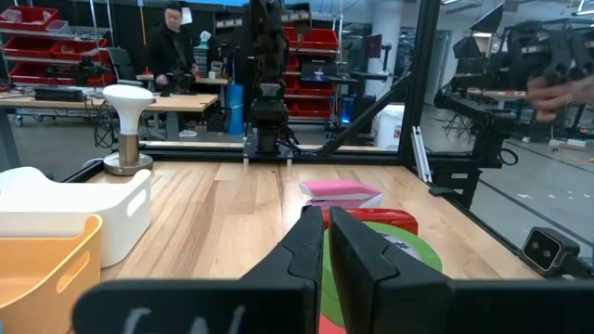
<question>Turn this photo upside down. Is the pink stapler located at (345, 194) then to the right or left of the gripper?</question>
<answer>left</answer>
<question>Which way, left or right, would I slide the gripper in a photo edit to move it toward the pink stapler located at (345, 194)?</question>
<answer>right</answer>
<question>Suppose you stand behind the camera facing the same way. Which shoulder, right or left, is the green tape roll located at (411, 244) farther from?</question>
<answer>left</answer>
